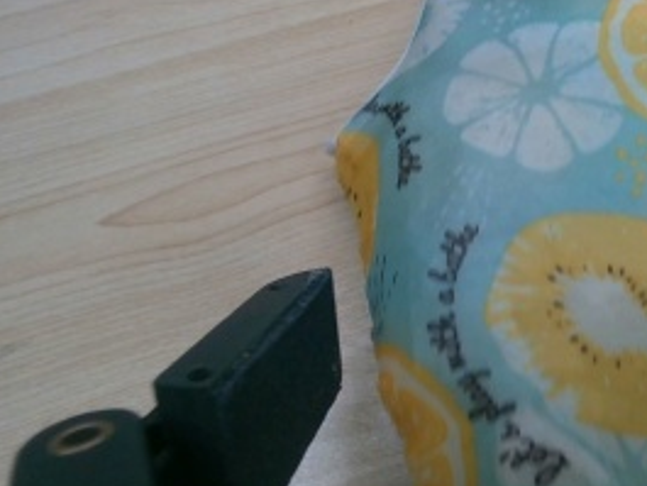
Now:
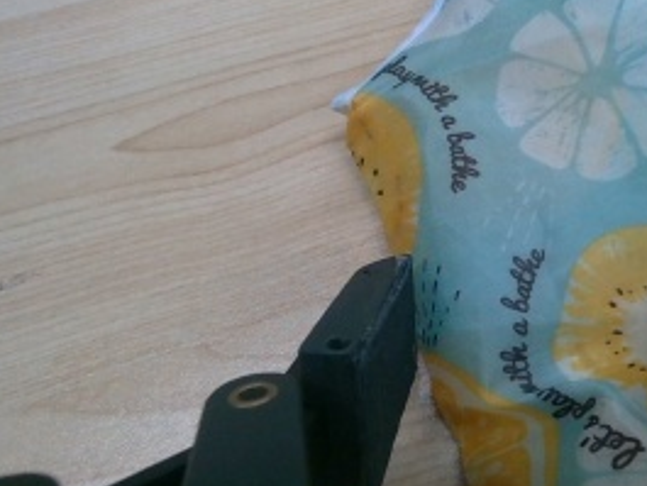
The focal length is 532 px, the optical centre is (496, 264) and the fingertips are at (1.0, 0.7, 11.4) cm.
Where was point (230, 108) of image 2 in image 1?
[208, 184]
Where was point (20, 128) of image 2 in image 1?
[10, 206]
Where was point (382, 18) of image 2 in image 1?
[347, 97]
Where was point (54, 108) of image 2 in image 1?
[43, 187]
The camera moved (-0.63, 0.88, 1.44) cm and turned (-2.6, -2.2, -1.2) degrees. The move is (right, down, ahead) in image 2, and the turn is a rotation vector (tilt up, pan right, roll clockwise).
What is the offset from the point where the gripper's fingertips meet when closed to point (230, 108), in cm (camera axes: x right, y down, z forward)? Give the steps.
Same point in image 1: (208, 184)
Lens distortion: small
With the camera's turn undone = (208, 184) rotated by (2.6, 2.2, 1.2) degrees = (234, 155)
Parallax in y = 155 - 108 = 47 px
Pixels from centre = 155 - 264 = -109 px
Depth = (focal length * move down - pixels from centre * move ahead) / parallax = (532 * 0.88 - (-109) * 1.44) / 47 = (468.16 - (-156.96)) / 47 = 625.12 / 47 = 13.3 cm
Right of the camera = (x - centre x) * depth / focal length = (230 - 496) * 13.3 / 532 = -6.7 cm
Down from the camera = (y - centre y) * depth / focal length = (108 - 264) * 13.3 / 532 = -3.9 cm
Offset = (right, down, depth) - fingertips = (-6.7, -3.9, 13.3) - (1.0, 0.7, 11.4) = (-7.7, -4.6, 1.9) cm
Between the fingers? no
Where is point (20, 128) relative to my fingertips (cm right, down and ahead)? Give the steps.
Same point in image 1: (10, 206)
Lens distortion: small
With the camera's turn undone = (10, 206) rotated by (2.6, 2.2, 1.2) degrees = (45, 174)
Parallax in y = 174 - 128 = 46 px
Pixels from centre = 174 - 264 = -90 px
Depth = (focal length * move down - pixels from centre * move ahead) / parallax = (532 * 0.88 - (-90) * 1.44) / 46 = (468.16 - (-129.6)) / 46 = 597.76 / 46 = 13.0 cm
Right of the camera = (x - centre x) * depth / focal length = (20 - 496) * 13.0 / 532 = -11.6 cm
Down from the camera = (y - centre y) * depth / focal length = (128 - 264) * 13.0 / 532 = -3.3 cm
Offset = (right, down, depth) - fingertips = (-11.6, -3.3, 13.0) - (1.0, 0.7, 11.4) = (-12.6, -4.0, 1.6) cm
Between the fingers? no
